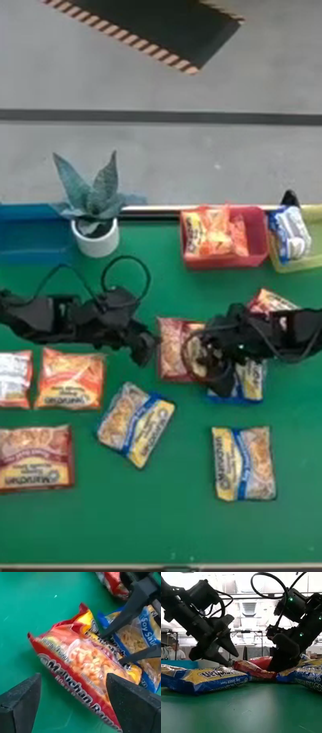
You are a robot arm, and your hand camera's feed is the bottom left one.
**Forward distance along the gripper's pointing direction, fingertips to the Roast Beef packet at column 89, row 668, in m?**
0.031

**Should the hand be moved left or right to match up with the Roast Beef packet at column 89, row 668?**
right

